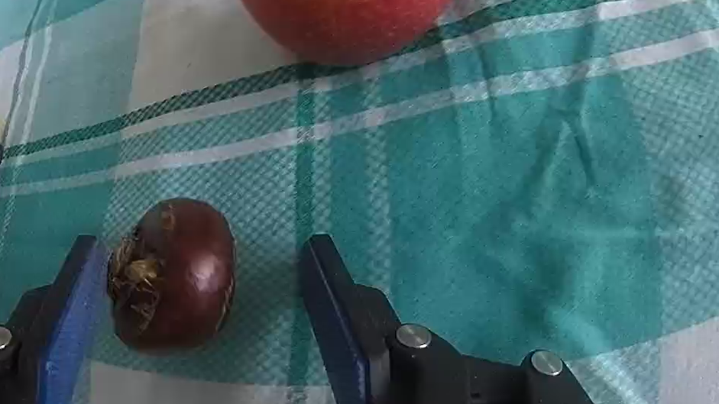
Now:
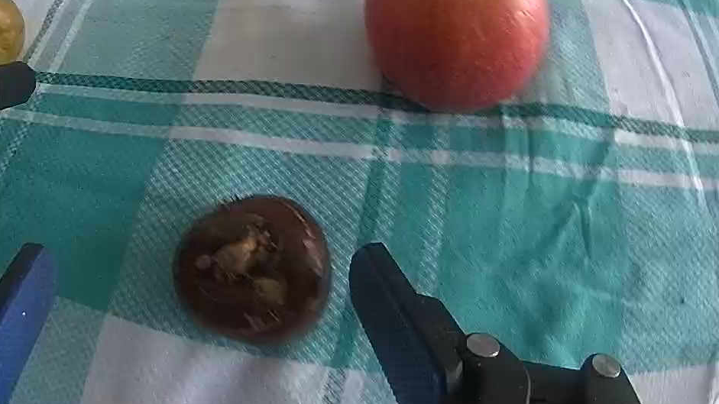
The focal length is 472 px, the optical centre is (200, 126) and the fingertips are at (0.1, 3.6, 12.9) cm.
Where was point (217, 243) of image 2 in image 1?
[121, 273]
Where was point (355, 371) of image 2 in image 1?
[315, 387]
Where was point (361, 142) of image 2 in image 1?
[284, 127]
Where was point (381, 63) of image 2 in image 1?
[271, 34]
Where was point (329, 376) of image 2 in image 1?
[288, 396]
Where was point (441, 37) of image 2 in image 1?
out of view
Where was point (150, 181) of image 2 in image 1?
[104, 226]
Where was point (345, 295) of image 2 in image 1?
[295, 304]
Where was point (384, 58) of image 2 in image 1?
[269, 29]
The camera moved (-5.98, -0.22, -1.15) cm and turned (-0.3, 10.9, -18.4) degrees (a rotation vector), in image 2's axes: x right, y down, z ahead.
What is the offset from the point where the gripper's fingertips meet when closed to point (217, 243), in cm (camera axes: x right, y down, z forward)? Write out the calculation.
In image 1: (121, 273)
Lens distortion: small
Corrected for the turn = (121, 273) rotated by (0.3, -10.9, 18.4) degrees = (-20, 230)
Disparity in x = -20 - 217 = -237 px
Pixels from centre = -20 - 200 = -220 px
Depth = (focal length · move right - pixels from centre · move ahead) / disparity = (472 · (-5.98) - (-220) · (-1.15)) / (-237) = (-2822.56 - 253) / (-237) = -3075.56 / (-237) = 13.0 cm
Right of the camera = (x - centre x) · depth / focal length = (217 - 200) · 13.0 / 472 = 0.5 cm
Down from the camera = (y - centre y) · depth / focal length = (243 - 126) · 13.0 / 472 = 3.2 cm
Offset = (right, down, depth) - fingertips = (0.5, 3.2, 13.0) - (0.1, 3.6, 12.9) = (0.4, -0.4, 0.1) cm
Would closing now pinch that exact spot? yes
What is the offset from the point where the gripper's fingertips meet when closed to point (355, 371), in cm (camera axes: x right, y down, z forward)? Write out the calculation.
In image 1: (315, 387)
Lens distortion: too large to triangulate
Depth by eye ≈ 12.1 cm
Right of the camera ≈ 4.6 cm
Down from the camera ≈ 7.3 cm
Offset = (right, down, depth) - fingertips = (4.6, 7.3, 12.1) - (0.1, 3.6, 12.9) = (4.5, 3.7, -0.8) cm
Would closing now pinch that exact spot? no
